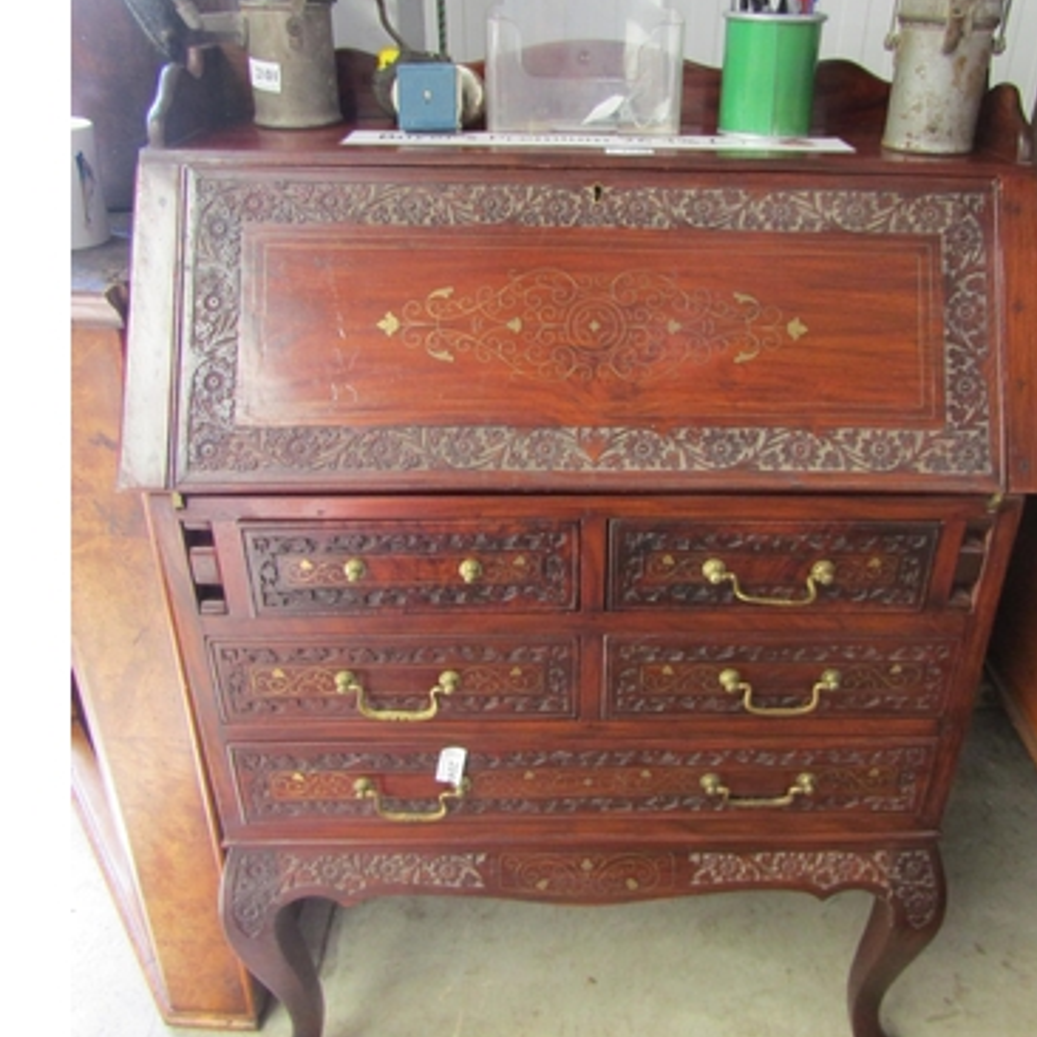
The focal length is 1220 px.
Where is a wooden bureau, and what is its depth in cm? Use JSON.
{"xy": [582, 519], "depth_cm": 93.2}
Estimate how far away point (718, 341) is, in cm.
94.9
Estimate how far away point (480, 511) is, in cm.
92.5
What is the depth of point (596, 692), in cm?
101.2
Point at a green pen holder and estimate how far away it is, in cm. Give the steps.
Position in the image: (769, 75)
Edge pixels: (757, 137), (777, 15)
Apparent span = √((777 - 757)² + (137 - 15)²) = 124 px
Actual span ≈ 10.9 cm
Depth = focal length · actual span / apparent span = 1220 · 10.9 / 124 = 107.2 cm
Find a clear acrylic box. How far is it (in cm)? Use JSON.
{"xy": [585, 12], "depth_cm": 117.2}
